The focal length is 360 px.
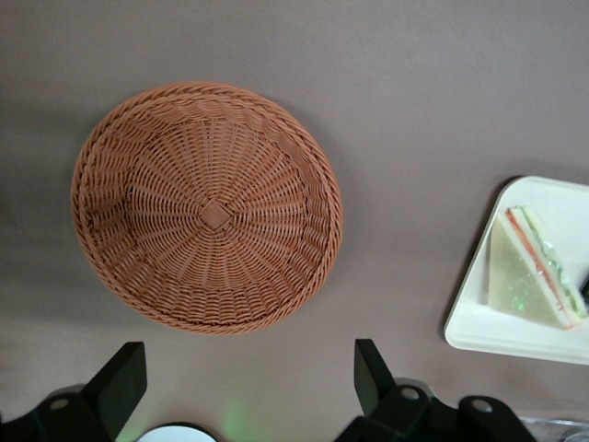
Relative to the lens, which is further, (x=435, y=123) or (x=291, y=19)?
(x=435, y=123)

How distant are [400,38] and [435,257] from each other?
0.898ft

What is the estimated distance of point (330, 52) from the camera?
37.9 centimetres

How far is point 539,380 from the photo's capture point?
1.882 ft

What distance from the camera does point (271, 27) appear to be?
0.368 meters

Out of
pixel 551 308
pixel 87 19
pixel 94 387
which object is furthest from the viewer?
pixel 551 308

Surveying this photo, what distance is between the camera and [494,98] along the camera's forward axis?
0.403m

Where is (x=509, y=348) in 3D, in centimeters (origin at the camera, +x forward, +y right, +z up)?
(54.1, 32.4, -18.7)

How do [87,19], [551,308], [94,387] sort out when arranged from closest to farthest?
1. [94,387]
2. [87,19]
3. [551,308]

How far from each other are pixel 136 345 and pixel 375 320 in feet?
1.400

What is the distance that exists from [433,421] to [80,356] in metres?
0.573

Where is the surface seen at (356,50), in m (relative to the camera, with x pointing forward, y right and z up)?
(0.379, 0.064, 0.187)

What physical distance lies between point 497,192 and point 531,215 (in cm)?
5.5

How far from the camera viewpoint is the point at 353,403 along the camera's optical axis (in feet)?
1.896

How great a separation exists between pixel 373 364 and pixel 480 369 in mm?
541

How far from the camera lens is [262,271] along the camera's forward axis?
46.1 cm

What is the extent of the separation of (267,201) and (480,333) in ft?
1.241

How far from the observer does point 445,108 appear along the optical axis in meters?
0.405

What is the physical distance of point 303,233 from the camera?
0.446 meters

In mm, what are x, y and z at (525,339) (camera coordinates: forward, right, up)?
(538, 348, -172)

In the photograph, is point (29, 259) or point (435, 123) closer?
point (435, 123)

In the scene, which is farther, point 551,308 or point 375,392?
point 551,308

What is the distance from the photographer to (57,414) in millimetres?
95
